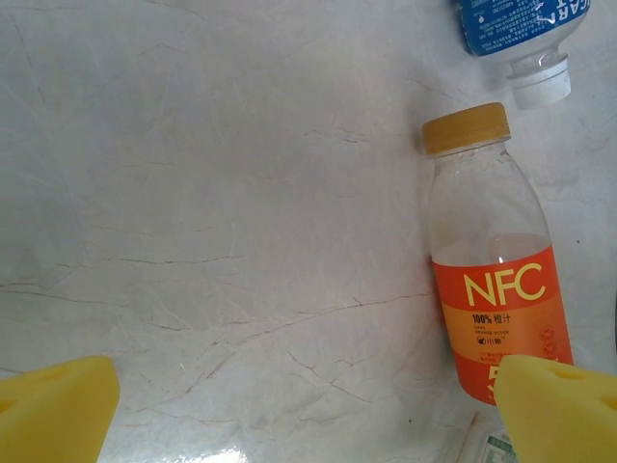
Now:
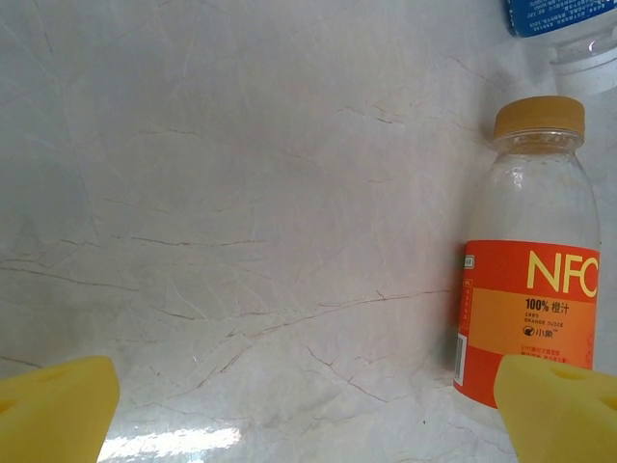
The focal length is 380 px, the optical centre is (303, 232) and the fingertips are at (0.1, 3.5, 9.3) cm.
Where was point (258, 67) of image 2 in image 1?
[228, 102]
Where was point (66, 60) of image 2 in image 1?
[57, 109]
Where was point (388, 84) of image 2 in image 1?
[351, 108]
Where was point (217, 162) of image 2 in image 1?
[195, 188]
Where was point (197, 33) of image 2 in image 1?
[171, 77]
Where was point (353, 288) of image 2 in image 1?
[330, 296]
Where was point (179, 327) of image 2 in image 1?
[167, 338]
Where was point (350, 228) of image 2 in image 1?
[323, 240]
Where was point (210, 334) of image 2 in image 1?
[196, 343]
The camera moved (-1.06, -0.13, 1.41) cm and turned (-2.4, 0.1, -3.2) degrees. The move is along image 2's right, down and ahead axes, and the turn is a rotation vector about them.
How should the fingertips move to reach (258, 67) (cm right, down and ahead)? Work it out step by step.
Same point in image 1: (228, 102)
Lens distortion: small
Without the rotation = (228, 102) rotated by (2.4, -0.1, 3.2) degrees = (234, 80)
Disparity in x = 234 − 258 = -24 px
Pixels from centre = 234 − 303 = -69 px
Depth = (focal length × move right − pixels from centre × move ahead) ÷ disparity = (380 × (-1.06) − (-69) × 1.41) ÷ (-24) = (-402.8 − (-97.29)) ÷ (-24) = -305.51 ÷ (-24) = 12.7 cm
Right of the camera = (x − centre x) × depth ÷ focal length = (258 − 303) × 12.7 ÷ 380 = -1.5 cm
Down from the camera = (y − centre y) × depth ÷ focal length = (67 − 232) × 12.7 ÷ 380 = -5.5 cm
Offset = (right, down, depth) − fingertips = (-1.5, -5.5, 12.7) − (0.1, 3.5, 9.3) = (-1.6, -9.0, 3.4) cm
Would closing now pinch that exact spot? no
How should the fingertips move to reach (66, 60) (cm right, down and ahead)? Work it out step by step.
Same point in image 1: (57, 109)
Lens distortion: small
Without the rotation = (57, 109) rotated by (2.4, -0.1, 3.2) degrees = (60, 77)
Disparity in y = 77 − 60 = 17 px
Pixels from centre = 77 − 232 = -155 px
Depth = (focal length × move down − pixels from centre × move ahead) ÷ disparity = (380 × (-0.13) − (-155) × 1.41) ÷ 17 = (-49.4 − (-218.55)) ÷ 17 = 169.15 ÷ 17 = 10.0 cm
Right of the camera = (x − centre x) × depth ÷ focal length = (66 − 303) × 10.0 ÷ 380 = -6.2 cm
Down from the camera = (y − centre y) × depth ÷ focal length = (60 − 232) × 10.0 ÷ 380 = -4.5 cm
Offset = (right, down, depth) − fingertips = (-6.2, -4.5, 10.0) − (0.1, 3.5, 9.3) = (-6.3, -8.0, 0.7) cm
Would closing now pinch that exact spot? no
